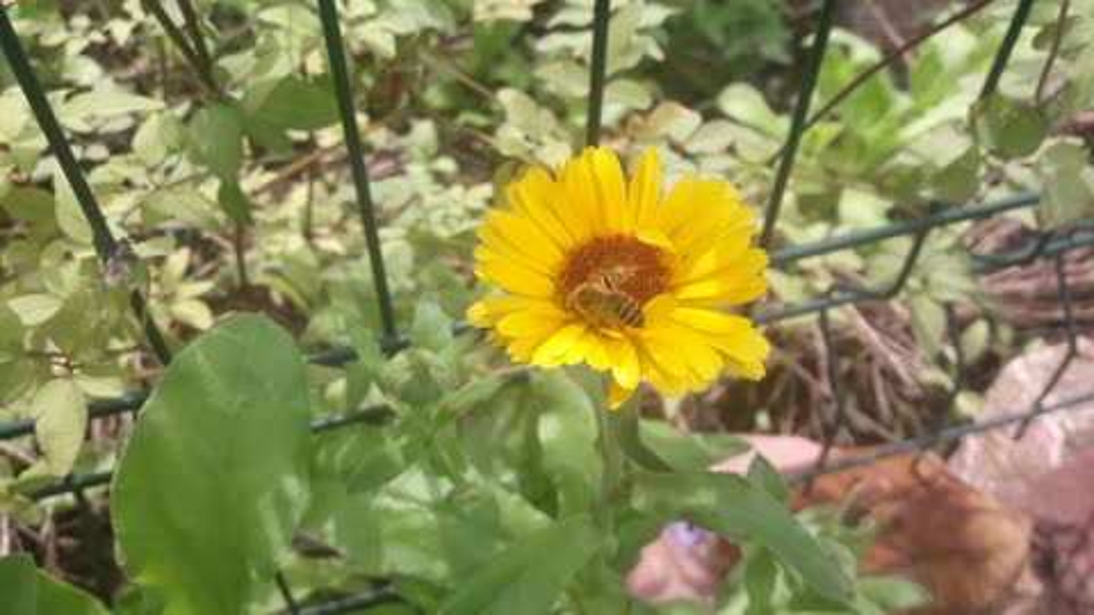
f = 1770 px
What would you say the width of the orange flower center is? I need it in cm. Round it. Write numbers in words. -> two centimetres
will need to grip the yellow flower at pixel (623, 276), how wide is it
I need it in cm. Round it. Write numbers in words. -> five centimetres
